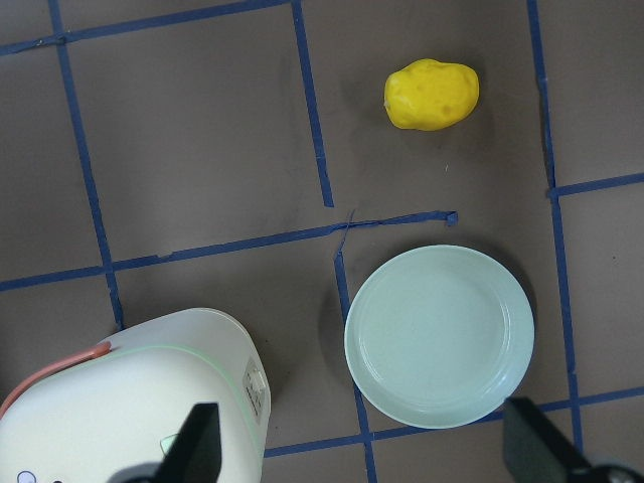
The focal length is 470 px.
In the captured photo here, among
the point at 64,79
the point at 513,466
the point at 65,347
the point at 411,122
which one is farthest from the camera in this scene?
the point at 65,347

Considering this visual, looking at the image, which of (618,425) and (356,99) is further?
(618,425)

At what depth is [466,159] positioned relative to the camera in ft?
1.59

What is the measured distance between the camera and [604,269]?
500 mm

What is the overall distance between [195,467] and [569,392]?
1.686 ft

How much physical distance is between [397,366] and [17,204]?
17.24 inches

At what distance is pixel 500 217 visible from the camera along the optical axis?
49.3 centimetres

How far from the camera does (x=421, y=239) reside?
0.50 metres

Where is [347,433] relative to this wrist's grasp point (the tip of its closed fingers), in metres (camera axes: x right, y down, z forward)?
(0.011, 0.159, 0.363)

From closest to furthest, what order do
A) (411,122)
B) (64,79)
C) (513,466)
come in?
(513,466) → (411,122) → (64,79)

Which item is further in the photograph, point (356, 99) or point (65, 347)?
point (65, 347)

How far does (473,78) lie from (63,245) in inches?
17.60

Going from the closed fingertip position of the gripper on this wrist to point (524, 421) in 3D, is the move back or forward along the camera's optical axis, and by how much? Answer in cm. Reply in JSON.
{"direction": "back", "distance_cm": 2.9}

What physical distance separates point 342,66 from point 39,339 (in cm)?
43.7

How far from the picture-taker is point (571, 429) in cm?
52.4

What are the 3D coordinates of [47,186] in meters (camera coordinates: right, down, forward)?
(-0.293, -0.054, 0.484)

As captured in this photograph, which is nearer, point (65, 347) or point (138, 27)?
point (138, 27)

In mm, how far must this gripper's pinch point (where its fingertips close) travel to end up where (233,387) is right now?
219

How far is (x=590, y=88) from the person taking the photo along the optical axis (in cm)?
47.6

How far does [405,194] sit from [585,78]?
21.8 cm

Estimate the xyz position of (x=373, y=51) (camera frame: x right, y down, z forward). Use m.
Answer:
(0.046, -0.189, 0.470)

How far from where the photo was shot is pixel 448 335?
500 mm

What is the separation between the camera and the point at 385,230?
49.4cm

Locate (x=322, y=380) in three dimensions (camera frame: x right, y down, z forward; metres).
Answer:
(-0.006, 0.158, 0.515)

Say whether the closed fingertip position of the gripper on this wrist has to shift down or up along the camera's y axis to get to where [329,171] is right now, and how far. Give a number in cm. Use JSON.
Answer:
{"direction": "up", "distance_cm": 13.0}

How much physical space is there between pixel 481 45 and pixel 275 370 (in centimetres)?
40.5

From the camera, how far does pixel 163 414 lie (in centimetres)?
32.5
